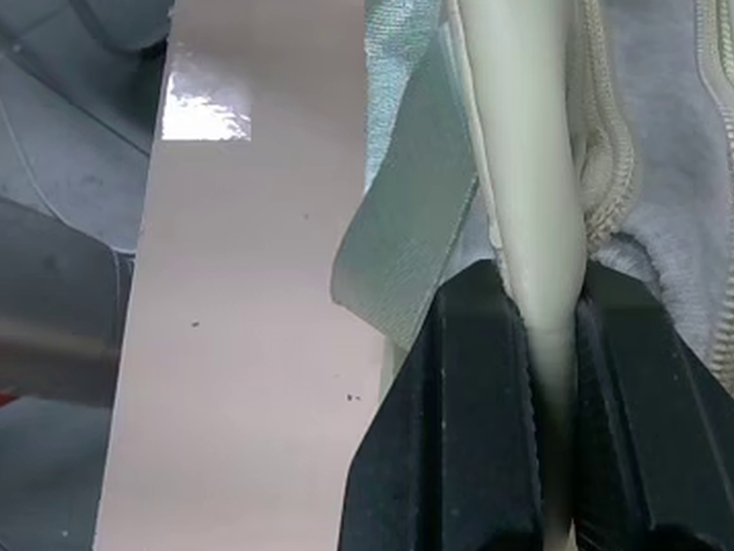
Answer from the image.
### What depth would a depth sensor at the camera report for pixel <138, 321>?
24.2 cm

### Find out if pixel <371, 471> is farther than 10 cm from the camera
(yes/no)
No

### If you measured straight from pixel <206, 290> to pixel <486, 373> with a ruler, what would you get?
18.7 cm

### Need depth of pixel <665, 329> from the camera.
7.4 cm

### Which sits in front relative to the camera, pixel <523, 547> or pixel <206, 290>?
Pixel <523, 547>

